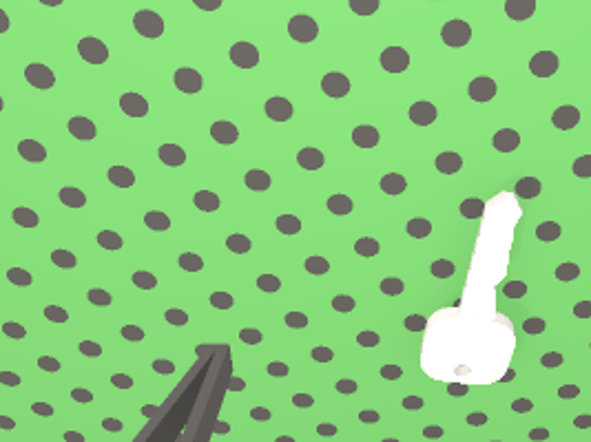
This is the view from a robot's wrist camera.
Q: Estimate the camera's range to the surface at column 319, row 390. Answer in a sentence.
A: Judging by eye, the surface at column 319, row 390 is 17.4 centimetres from the camera.
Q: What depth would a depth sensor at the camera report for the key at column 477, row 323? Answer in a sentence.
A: The distance between the lens and the key at column 477, row 323 is 15.0 centimetres.
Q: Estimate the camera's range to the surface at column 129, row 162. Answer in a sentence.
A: In this image, the depth of the surface at column 129, row 162 is roughly 14.2 centimetres.
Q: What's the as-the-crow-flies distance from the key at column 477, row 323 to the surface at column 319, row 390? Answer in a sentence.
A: From the key at column 477, row 323 to the surface at column 319, row 390 it is 4.4 centimetres.
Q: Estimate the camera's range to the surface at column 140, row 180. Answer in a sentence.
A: The distance between the lens and the surface at column 140, row 180 is 14.4 centimetres.
